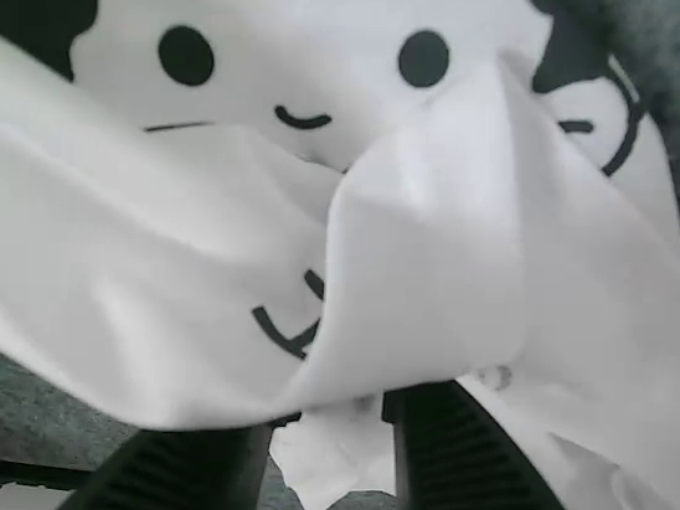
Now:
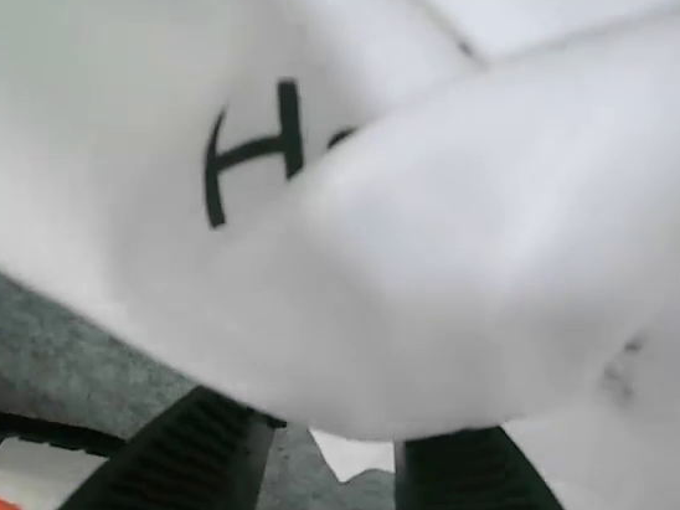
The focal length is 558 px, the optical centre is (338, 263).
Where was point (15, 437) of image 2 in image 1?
[13, 482]
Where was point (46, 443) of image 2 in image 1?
[41, 486]
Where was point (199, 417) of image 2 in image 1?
on the gripper
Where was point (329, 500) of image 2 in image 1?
out of view
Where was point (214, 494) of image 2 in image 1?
on the gripper
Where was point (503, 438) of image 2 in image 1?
on the gripper
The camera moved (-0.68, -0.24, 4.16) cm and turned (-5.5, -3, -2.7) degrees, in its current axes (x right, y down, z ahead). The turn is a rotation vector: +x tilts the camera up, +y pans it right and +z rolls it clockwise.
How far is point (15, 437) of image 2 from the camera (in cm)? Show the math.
Match in image 1: (13, 482)
Lens distortion: small
Corrected for the turn = (13, 482) rotated by (5.5, 3, 2.7) degrees = (52, 403)
Shift in x = 52 - 15 = 37 px
Pixels from centre = 52 - 338 = -286 px
Depth = (focal length · move right - pixels from centre · move ahead) / shift = (558 · (-0.68) - (-286) · 4.16) / 37 = (-379.44 - (-1189.76)) / 37 = 810.32 / 37 = 21.9 cm
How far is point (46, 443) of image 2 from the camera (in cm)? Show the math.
Match in image 1: (41, 486)
Lens distortion: small
Corrected for the turn = (41, 486) rotated by (5.5, 3, 2.7) degrees = (78, 409)
Shift in y = 409 - 443 = -34 px
Pixels from centre = 409 - 263 = 146 px
Depth = (focal length · move down - pixels from centre · move ahead) / shift = (558 · (-0.24) - 146 · 4.16) / (-34) = (-133.92 - 607.36) / (-34) = -741.28 / (-34) = 21.8 cm
